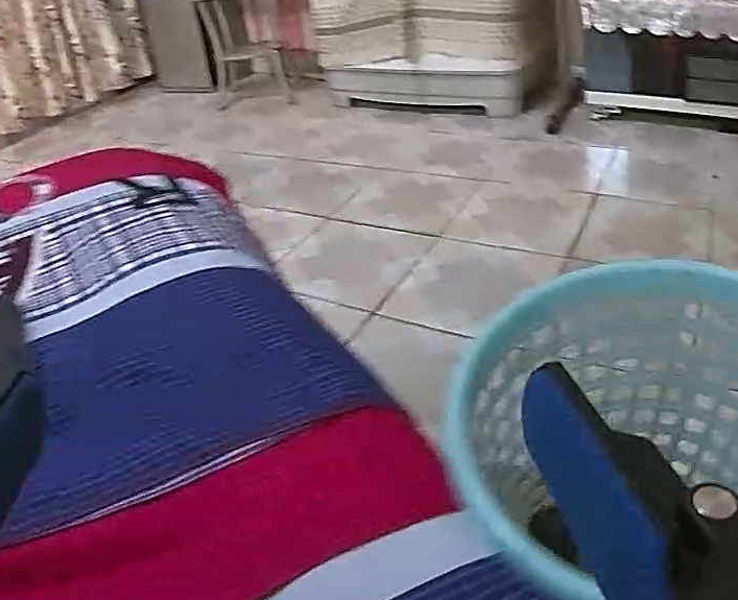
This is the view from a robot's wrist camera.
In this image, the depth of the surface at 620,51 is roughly 1.77 m.
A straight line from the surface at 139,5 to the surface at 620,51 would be 2.19 m long.
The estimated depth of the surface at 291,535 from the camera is 0.27 m.
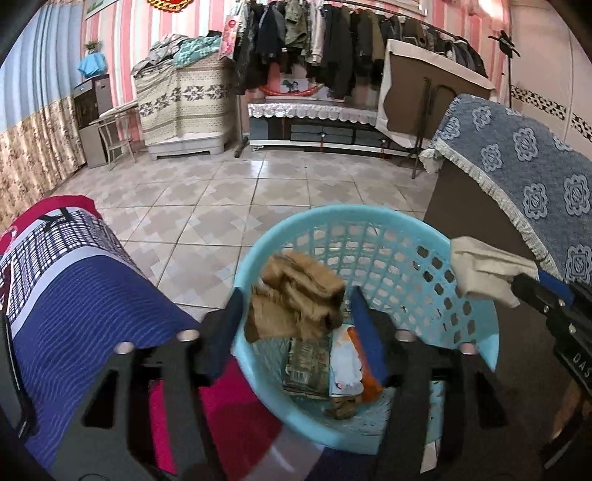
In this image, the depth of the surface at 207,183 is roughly 1.34 m.
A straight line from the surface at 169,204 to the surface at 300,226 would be 1.18 m long.
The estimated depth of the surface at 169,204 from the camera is 1.15 m.
